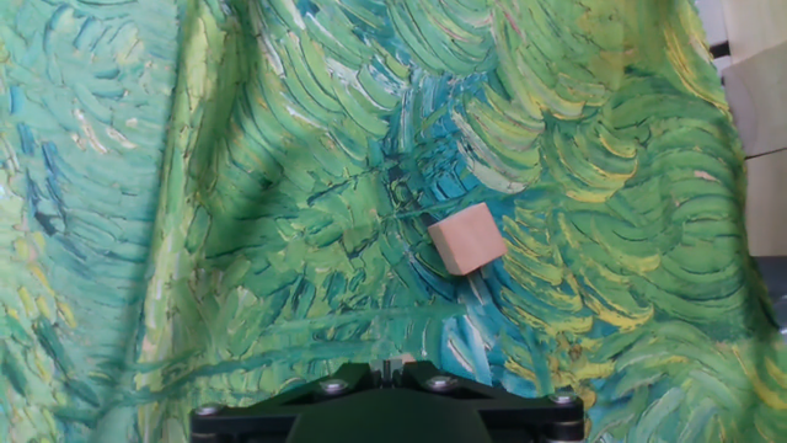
- Could the gripper sweep through the whole right half of the photo and hit the part of the green painted cloth seen at column 247, row 139? Answer in JSON.
- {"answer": "no"}
- Want the green painted cloth seen at column 247, row 139 farther from the image centre? Push it from which side, left or right? Answer in JSON.
- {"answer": "right"}
